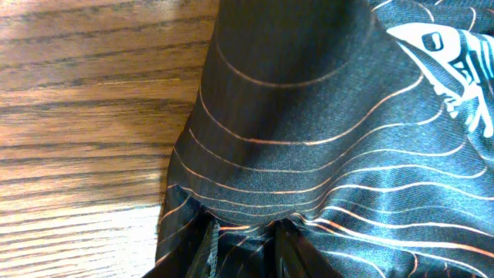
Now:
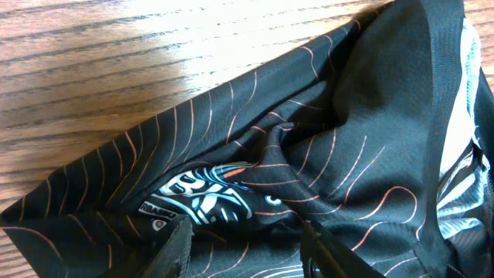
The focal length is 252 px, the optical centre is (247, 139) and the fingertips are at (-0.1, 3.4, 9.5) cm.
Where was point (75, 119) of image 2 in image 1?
[124, 81]
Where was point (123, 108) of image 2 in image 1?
[186, 71]
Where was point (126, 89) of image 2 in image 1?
[193, 45]
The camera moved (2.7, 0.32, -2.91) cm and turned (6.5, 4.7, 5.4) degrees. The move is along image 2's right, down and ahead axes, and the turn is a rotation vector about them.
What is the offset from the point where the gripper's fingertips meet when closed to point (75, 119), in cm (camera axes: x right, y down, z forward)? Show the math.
Match in image 1: (124, 81)
Lens distortion: small, but there's too little parallax to triangulate reliably
Depth ≈ 10.5 cm
Right of the camera = (x - centre x) · depth / focal length = (75 - 247) · 10.5 / 252 = -7.2 cm
Down from the camera = (y - centre y) · depth / focal length = (119 - 139) · 10.5 / 252 = -0.8 cm
Offset = (right, down, depth) - fingertips = (-7.2, -0.8, 10.5) - (-0.1, 3.4, 9.5) = (-7.1, -4.2, 1.0) cm
Between the fingers? no
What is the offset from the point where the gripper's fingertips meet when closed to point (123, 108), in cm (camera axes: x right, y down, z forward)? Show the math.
Match in image 1: (186, 71)
Lens distortion: small
With the camera's turn undone = (186, 71) rotated by (-6.5, -4.7, -5.4) degrees = (160, 107)
Parallax in x = 160 - 123 = 37 px
Pixels from centre = 160 - 247 = -87 px
Depth = (focal length · move right - pixels from centre · move ahead) / parallax = (252 · 2.7 - (-87) · (-2.91)) / 37 = (680.4 - 253.17) / 37 = 427.23 / 37 = 11.5 cm
Right of the camera = (x - centre x) · depth / focal length = (123 - 247) · 11.5 / 252 = -5.7 cm
Down from the camera = (y - centre y) · depth / focal length = (108 - 139) · 11.5 / 252 = -1.4 cm
Offset = (right, down, depth) - fingertips = (-5.7, -1.4, 11.5) - (-0.1, 3.4, 9.5) = (-5.6, -4.8, 2.0) cm
Between the fingers? no
